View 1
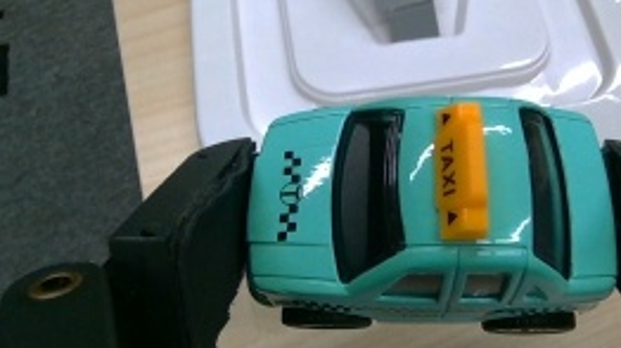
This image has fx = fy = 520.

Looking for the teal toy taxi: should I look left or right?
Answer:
right
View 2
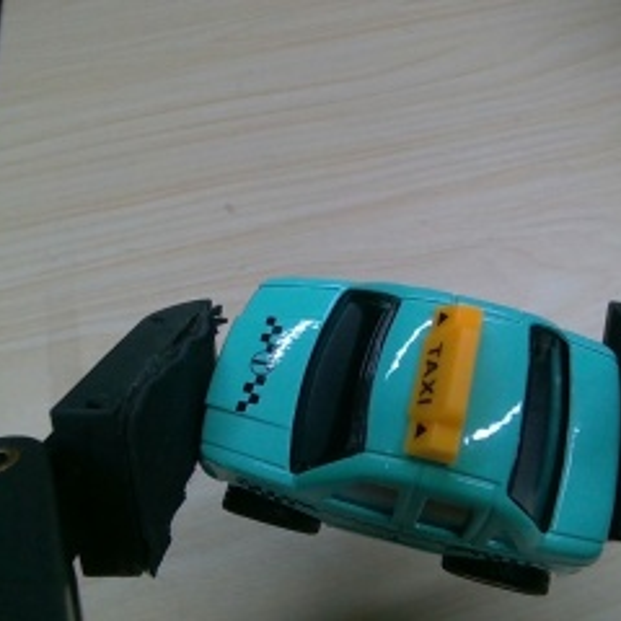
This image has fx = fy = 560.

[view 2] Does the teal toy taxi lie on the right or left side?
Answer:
right
